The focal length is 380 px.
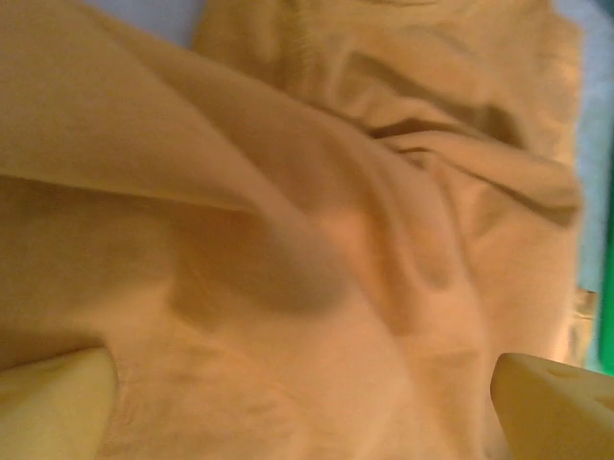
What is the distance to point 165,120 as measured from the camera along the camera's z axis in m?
0.09

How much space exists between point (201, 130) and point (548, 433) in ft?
0.34

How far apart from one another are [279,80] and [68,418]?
11.7 centimetres

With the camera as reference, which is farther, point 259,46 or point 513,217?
point 513,217

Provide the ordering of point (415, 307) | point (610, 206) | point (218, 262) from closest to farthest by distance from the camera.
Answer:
point (218, 262) → point (415, 307) → point (610, 206)

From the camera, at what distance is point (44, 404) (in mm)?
70

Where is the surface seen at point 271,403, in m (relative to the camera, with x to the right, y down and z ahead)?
(-0.010, 0.057, 0.125)

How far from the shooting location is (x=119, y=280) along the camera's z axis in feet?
0.31

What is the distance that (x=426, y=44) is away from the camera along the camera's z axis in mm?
178

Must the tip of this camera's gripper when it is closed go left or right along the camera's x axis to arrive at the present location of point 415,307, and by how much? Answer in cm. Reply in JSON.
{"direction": "right", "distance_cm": 4.6}

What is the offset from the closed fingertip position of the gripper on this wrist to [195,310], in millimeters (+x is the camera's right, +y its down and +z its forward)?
(-31, -12, 15)

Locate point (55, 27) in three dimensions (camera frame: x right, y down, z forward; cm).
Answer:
(-5.6, -4.7, 8.5)

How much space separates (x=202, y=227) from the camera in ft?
0.35

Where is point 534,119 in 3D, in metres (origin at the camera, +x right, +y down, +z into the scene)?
(0.140, -0.068, 0.223)

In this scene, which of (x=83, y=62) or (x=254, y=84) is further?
(x=254, y=84)

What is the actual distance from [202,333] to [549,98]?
0.24 metres

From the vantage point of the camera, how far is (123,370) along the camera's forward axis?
10.1 cm

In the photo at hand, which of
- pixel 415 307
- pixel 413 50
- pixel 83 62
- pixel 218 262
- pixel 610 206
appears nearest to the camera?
pixel 83 62

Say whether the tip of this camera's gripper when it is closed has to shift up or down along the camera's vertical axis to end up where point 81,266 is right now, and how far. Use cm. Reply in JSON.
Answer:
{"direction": "up", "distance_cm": 2.6}

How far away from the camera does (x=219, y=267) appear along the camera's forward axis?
0.11m

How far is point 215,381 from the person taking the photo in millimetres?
116

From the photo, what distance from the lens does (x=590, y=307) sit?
0.39m

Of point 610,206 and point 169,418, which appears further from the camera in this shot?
point 610,206

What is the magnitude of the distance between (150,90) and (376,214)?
0.278ft

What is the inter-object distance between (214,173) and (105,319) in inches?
1.79

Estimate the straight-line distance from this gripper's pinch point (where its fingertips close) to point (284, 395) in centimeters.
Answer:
3.6

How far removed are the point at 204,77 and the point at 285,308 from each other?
72 mm
